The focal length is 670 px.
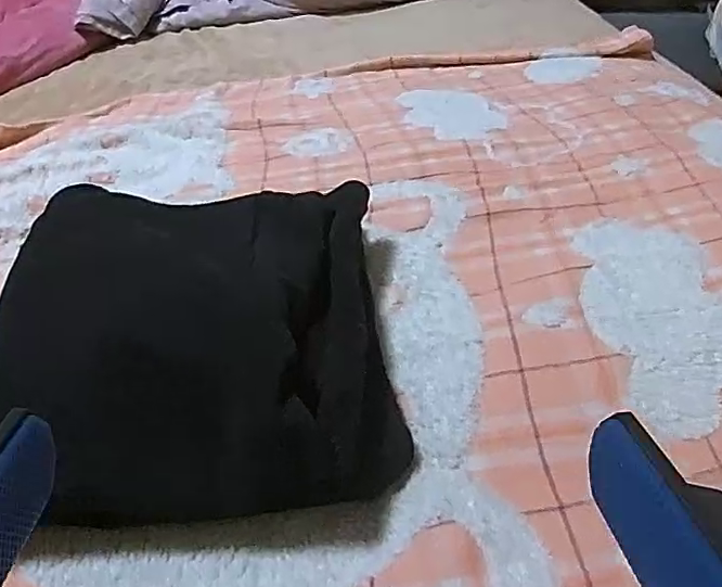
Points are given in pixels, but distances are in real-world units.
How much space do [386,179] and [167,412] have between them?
28.7cm

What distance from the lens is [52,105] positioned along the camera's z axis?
0.821 m

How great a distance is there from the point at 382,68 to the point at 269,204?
413 mm

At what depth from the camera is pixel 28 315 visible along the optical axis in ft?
1.008

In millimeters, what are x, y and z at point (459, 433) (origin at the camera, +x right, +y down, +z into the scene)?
(43, 61, 285)

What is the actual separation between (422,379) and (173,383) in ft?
0.380

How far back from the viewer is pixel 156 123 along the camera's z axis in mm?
628

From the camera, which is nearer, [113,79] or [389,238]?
[389,238]

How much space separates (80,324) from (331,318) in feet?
0.386

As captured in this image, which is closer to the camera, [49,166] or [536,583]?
[536,583]

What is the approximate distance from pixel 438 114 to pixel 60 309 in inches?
15.88

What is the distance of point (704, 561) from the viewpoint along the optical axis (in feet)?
0.242

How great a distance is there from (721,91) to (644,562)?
5.076 feet

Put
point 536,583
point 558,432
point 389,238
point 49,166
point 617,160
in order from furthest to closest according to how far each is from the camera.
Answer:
1. point 49,166
2. point 617,160
3. point 389,238
4. point 558,432
5. point 536,583

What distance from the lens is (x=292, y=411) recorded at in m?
0.241

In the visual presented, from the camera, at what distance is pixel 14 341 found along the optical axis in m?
0.295

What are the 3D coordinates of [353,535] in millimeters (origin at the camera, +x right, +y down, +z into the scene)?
(-2, 98, 256)

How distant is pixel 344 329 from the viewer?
0.306 m

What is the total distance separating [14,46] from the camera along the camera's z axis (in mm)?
944

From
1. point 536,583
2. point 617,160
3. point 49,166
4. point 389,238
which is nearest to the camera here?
point 536,583

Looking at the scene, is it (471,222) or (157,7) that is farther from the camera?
(157,7)

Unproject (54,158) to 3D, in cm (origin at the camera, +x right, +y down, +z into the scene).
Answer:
(-30.9, -13.2, 61.3)

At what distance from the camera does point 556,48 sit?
738 mm
